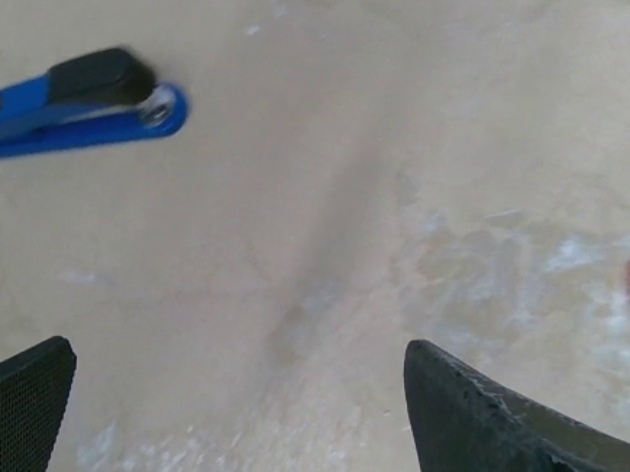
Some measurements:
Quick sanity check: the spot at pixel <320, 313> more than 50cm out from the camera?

no

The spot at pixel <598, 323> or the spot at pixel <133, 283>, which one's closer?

the spot at pixel <598, 323>

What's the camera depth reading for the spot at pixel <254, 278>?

around 32.8cm

